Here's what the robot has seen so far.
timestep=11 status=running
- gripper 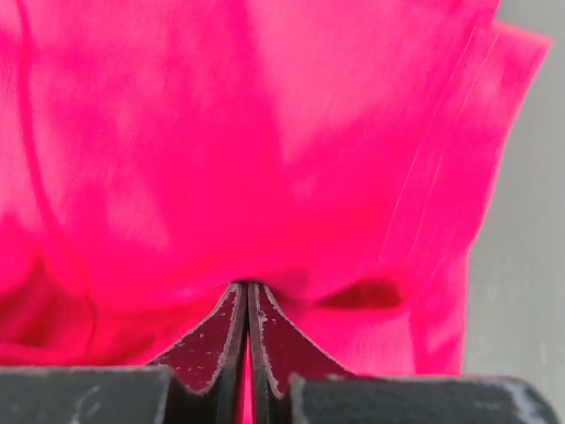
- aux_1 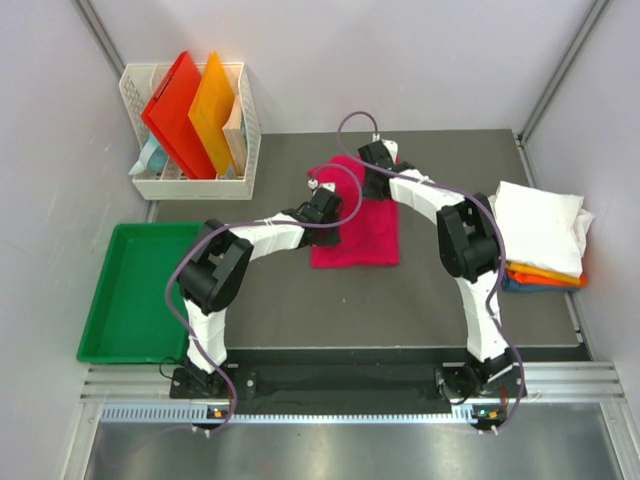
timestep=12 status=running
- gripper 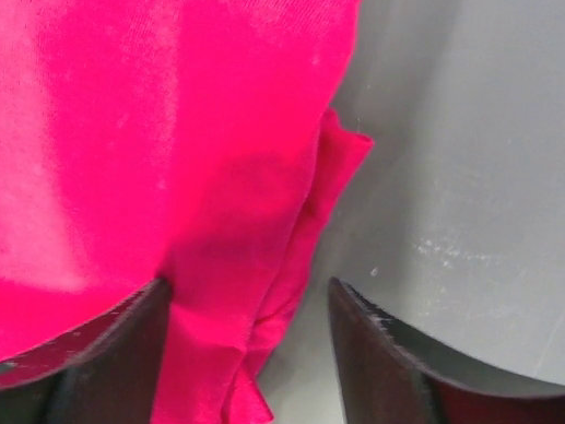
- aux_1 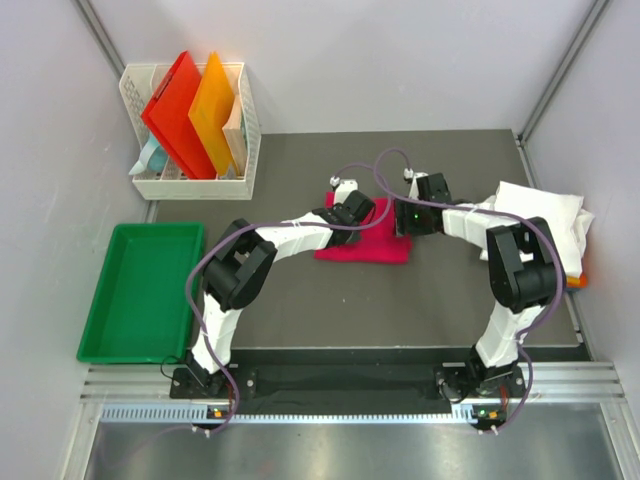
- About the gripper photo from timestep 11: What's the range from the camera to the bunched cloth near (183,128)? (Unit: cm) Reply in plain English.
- The z-distance from the camera to the bunched cloth near (183,128) is 15 cm.
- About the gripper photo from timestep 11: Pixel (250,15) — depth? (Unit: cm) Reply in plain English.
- From the lens, pixel (250,15) is about 15 cm away.
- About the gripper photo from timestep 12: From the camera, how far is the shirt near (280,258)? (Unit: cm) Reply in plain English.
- Looking through the camera, the shirt near (280,258) is about 13 cm away.
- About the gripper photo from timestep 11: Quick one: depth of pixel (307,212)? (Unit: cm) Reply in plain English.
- The picture puts pixel (307,212) at a depth of 15 cm.
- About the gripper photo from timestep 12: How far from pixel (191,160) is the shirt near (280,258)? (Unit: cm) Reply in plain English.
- A string stretched from the shirt near (280,258) to pixel (191,160) would measure 4 cm.
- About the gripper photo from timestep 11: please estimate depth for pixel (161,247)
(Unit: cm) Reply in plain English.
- The distance from the camera to pixel (161,247) comes out to 15 cm.
